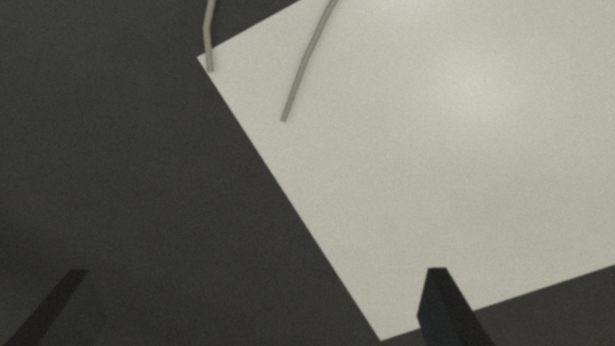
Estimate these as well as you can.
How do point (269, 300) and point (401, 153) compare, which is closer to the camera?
point (401, 153)
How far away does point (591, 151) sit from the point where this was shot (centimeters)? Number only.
32.8
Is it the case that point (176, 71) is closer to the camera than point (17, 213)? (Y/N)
Y.
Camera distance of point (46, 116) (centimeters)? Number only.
29.7
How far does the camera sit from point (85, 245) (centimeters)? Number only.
36.7
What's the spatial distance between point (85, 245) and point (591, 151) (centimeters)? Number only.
48.6
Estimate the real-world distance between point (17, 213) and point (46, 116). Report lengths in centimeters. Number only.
11.3
